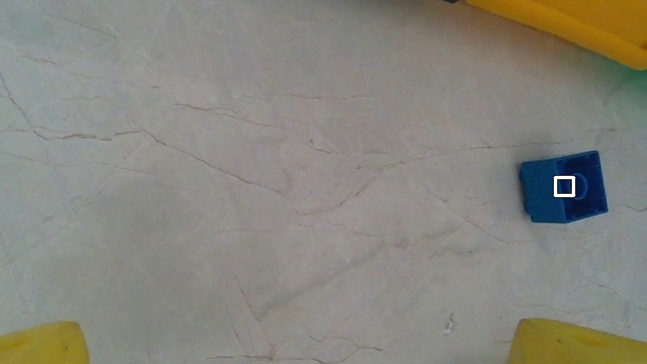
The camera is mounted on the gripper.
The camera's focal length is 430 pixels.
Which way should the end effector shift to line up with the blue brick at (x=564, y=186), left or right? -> Right.
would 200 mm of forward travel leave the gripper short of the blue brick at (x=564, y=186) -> No.
